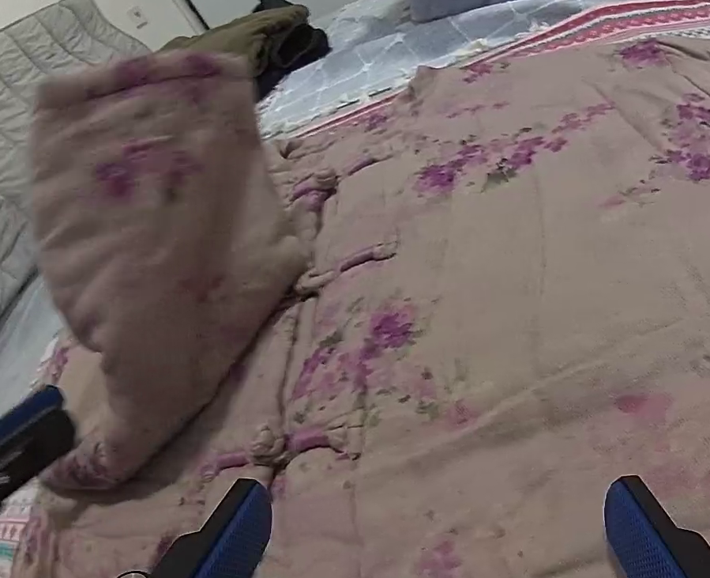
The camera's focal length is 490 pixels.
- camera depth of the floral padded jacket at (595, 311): 0.158 m
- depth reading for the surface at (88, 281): 0.210 m
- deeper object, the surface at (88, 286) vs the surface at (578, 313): The surface at (88, 286)
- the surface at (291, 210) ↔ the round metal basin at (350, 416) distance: Not in this picture
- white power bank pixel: White power bank not visible
